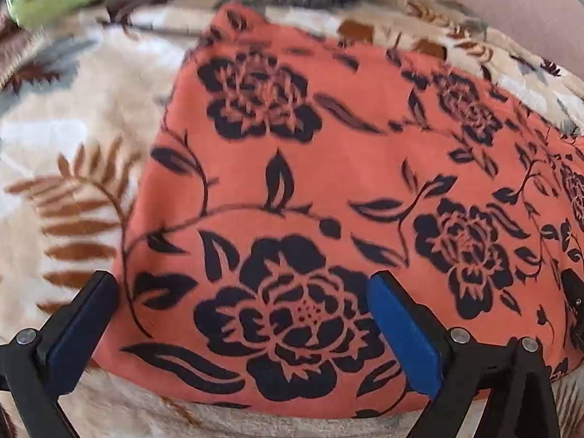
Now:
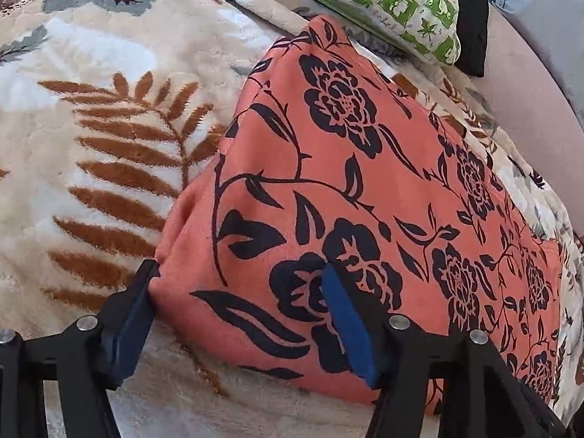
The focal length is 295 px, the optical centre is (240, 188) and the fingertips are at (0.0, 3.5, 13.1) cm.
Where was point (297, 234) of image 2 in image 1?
[208, 273]
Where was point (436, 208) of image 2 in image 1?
[415, 163]
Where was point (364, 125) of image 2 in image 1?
[293, 108]
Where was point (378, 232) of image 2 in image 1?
[318, 234]
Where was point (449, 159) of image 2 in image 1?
[425, 93]
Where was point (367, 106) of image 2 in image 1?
[294, 82]
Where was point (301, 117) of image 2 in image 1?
[204, 139]
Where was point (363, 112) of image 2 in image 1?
[290, 93]
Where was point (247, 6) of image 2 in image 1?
[162, 29]
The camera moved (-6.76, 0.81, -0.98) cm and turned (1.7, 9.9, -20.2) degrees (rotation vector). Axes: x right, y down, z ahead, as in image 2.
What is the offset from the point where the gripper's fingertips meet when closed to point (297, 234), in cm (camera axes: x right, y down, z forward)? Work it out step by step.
Same point in image 1: (208, 273)
Lens distortion: small
Without the rotation = (208, 273) rotated by (-1.7, -9.9, 20.2) degrees = (125, 260)
Parallax in x = 125 - 297 = -172 px
Pixels from centre = 125 - 240 = -115 px
Depth = (focal length × move right - pixels from centre × move ahead) / parallax = (295 × (-6.76) - (-115) × (-0.98)) / (-172) = (-1994.2 - 112.7) / (-172) = -2106.9 / (-172) = 12.2 cm
Right of the camera = (x - centre x) × depth / focal length = (297 - 240) × 12.2 / 295 = 2.4 cm
Down from the camera = (y - centre y) × depth / focal length = (234 - 188) × 12.2 / 295 = 1.9 cm
Offset = (right, down, depth) - fingertips = (2.4, 1.9, 12.2) - (0.0, 3.5, 13.1) = (2.4, -1.6, -0.9) cm
Is that point where the fingertips would close? maybe
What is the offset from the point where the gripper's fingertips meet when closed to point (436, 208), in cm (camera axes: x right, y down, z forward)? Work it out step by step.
Same point in image 1: (415, 163)
Lens distortion: too large to triangulate
Depth by eye ≈ 18.0 cm
Right of the camera ≈ 14.3 cm
Down from the camera ≈ 1.5 cm
Offset = (right, down, depth) - fingertips = (14.3, 1.5, 18.0) - (0.0, 3.5, 13.1) = (14.3, -2.0, 4.9) cm
Is that point where the fingertips would close? no
